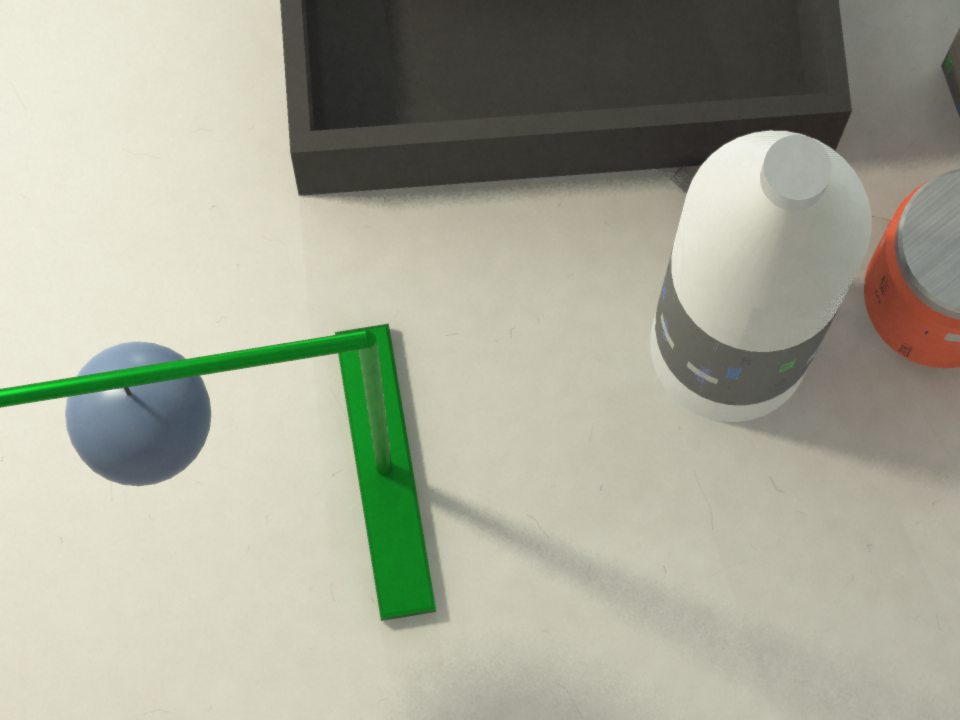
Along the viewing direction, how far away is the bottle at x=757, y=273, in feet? 4.1 feet.
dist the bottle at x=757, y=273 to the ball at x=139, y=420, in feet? 0.9 feet.
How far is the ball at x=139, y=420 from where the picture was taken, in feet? 4.0 feet.
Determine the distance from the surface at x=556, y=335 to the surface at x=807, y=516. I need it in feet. 0.6 feet.
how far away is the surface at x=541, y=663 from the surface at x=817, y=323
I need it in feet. 0.9 feet.
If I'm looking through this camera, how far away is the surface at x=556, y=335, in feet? 4.9 feet.
